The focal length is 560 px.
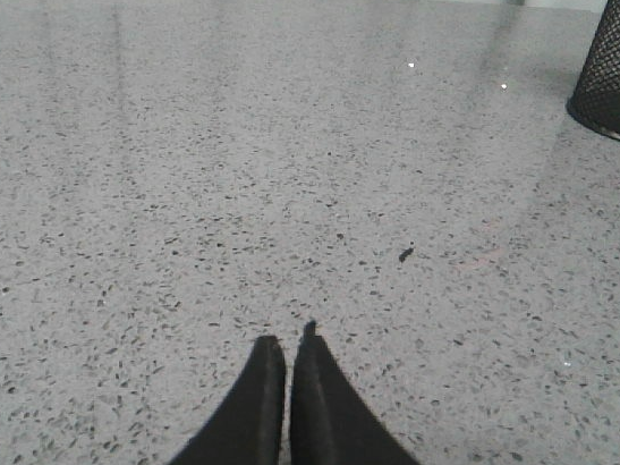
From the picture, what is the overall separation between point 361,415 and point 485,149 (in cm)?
24.3

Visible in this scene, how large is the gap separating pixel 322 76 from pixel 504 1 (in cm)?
31.4

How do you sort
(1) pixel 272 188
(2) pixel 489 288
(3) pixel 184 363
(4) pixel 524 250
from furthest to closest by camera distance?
(1) pixel 272 188, (4) pixel 524 250, (2) pixel 489 288, (3) pixel 184 363

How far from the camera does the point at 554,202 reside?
0.856 feet

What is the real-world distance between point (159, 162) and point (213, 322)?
110 mm

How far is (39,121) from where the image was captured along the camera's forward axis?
0.29m

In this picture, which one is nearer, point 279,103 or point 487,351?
point 487,351

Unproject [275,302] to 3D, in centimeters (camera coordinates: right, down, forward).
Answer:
(-1.2, 2.4, 19.4)

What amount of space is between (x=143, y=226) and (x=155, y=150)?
6.4 cm

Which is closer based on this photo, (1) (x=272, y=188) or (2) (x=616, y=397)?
(2) (x=616, y=397)

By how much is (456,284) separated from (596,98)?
0.637ft

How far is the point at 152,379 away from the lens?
164 mm

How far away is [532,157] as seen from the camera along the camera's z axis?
0.969ft

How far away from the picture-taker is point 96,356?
0.17 m

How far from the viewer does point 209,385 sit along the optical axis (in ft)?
0.54

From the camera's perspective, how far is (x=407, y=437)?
0.516ft

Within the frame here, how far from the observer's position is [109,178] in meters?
0.25

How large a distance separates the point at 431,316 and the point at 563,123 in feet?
0.64

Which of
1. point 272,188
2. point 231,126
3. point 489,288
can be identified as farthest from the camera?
point 231,126

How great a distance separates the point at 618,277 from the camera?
220 mm

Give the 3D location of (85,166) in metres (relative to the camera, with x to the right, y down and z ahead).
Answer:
(-0.104, -0.031, 0.257)

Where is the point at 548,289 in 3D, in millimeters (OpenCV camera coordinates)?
(87, 21, 211)

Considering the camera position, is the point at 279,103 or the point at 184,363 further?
the point at 279,103
